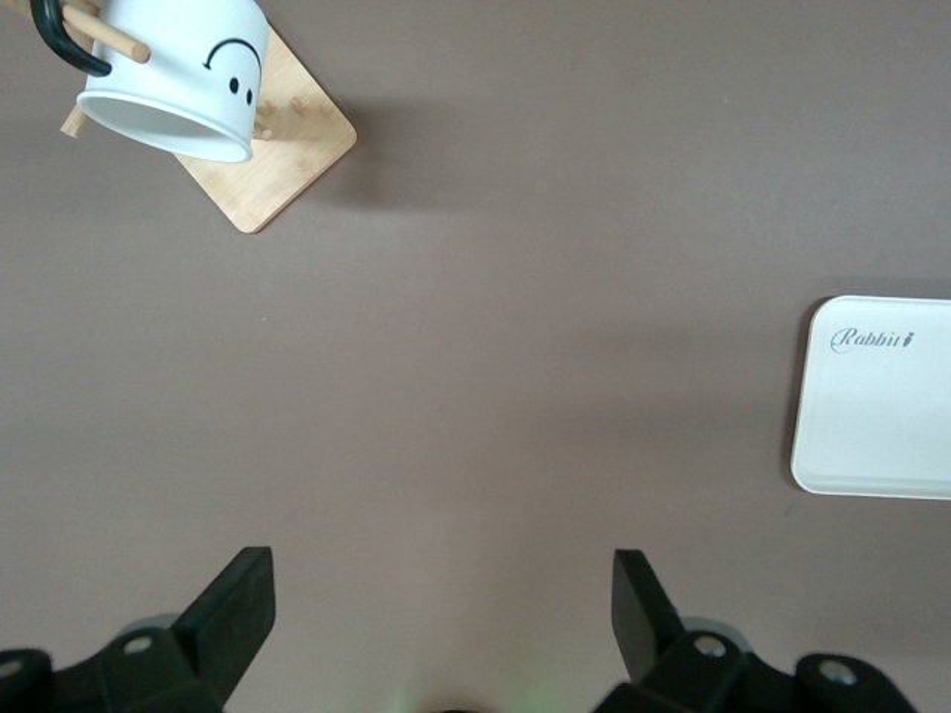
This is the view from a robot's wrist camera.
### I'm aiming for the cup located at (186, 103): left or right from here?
The cup located at (186, 103) is positioned to the gripper's left.

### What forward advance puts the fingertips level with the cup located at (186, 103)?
The remaining forward travel before the fingers are even with the cup located at (186, 103) is 172 millimetres.

